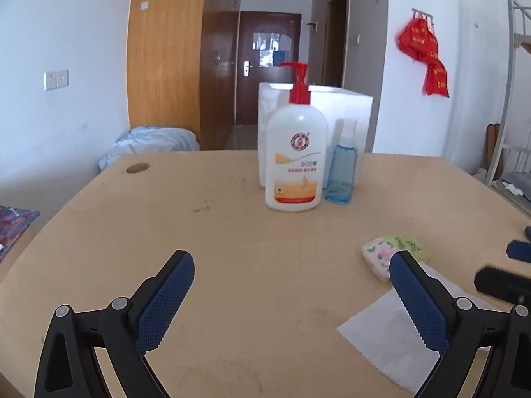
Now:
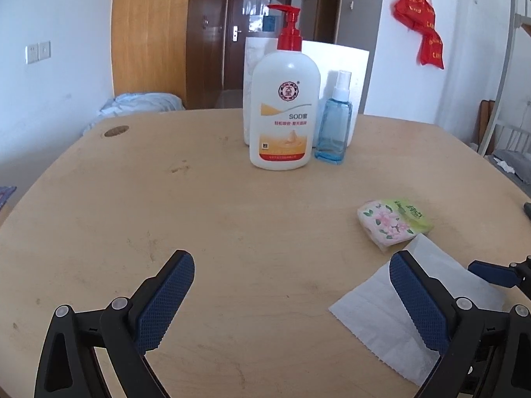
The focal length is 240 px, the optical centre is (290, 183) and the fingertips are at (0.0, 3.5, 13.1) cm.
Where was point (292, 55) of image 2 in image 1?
[303, 108]
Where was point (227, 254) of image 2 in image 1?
[246, 285]
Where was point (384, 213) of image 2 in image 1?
[385, 249]
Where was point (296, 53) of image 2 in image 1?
[306, 107]
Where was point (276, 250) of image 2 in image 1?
[290, 282]
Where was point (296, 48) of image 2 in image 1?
[306, 101]
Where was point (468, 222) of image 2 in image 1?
[468, 251]
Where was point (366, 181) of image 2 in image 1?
[372, 219]
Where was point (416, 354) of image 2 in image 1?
[413, 366]
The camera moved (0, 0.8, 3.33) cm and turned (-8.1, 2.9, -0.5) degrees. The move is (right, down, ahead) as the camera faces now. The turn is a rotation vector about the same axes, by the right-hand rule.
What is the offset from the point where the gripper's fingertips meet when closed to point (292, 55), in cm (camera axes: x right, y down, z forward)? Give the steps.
In image 1: (303, 108)
Lens distortion: too large to triangulate
Depth ~ 23.1 cm
Right of the camera ~ 0.2 cm
Down from the camera ~ -13.7 cm
From the fingertips = (right, down, depth) - fingertips = (0.2, -13.7, 23.1) - (0.0, 3.5, 13.1) = (0.2, -17.2, 10.0) cm
If I closed now, would that point be between the fingertips? no
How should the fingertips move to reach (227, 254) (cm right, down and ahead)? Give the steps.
In image 1: (246, 285)
Lens distortion: small
With the camera's turn undone = (246, 285) rotated by (8.1, -2.9, 0.5) degrees = (235, 247)
Parallax in x = 235 - 227 = 8 px, too small to triangulate
Depth ~ 18.7 cm
Right of the camera ~ -5.2 cm
Down from the camera ~ 5.8 cm
From the fingertips = (right, down, depth) - fingertips = (-5.2, 5.8, 18.7) - (0.0, 3.5, 13.1) = (-5.2, 2.3, 5.6) cm
If I closed now, would that point be between the fingertips? no
